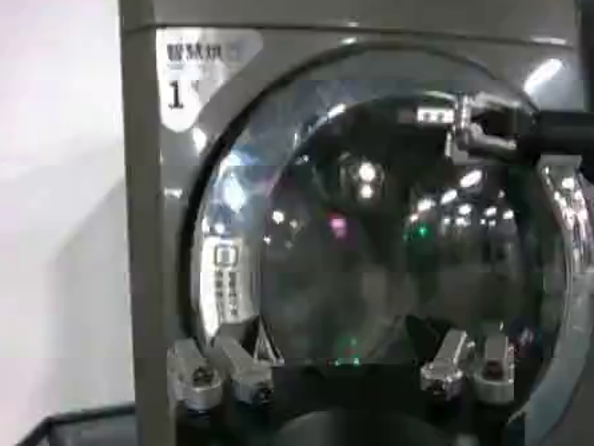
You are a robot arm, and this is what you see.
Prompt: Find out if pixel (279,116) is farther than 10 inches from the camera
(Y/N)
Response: Y

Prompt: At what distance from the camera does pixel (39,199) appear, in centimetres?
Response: 117.1 centimetres, roughly.

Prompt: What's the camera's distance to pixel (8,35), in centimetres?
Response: I'd say 120.5 centimetres.

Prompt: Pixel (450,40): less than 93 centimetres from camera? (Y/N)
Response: Y

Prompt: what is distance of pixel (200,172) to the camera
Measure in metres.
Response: Roughly 0.511 metres.

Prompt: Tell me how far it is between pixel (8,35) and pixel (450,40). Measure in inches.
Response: roughly 46.3 inches

